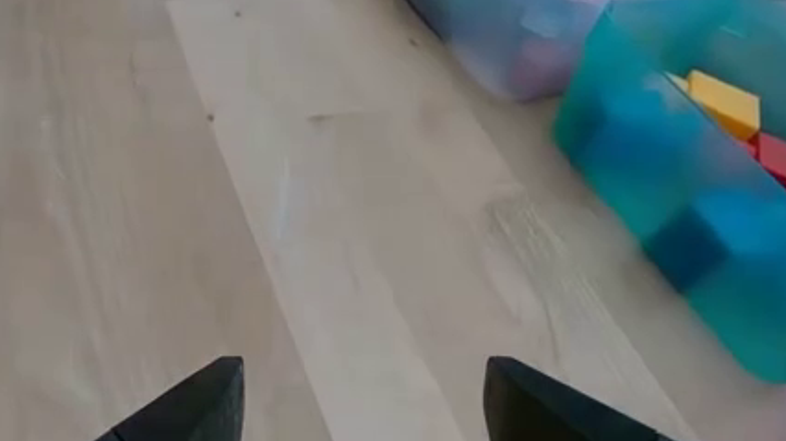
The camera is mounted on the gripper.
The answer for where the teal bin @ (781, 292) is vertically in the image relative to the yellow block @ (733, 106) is down.
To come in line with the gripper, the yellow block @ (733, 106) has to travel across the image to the left.
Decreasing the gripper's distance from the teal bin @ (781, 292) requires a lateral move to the right.
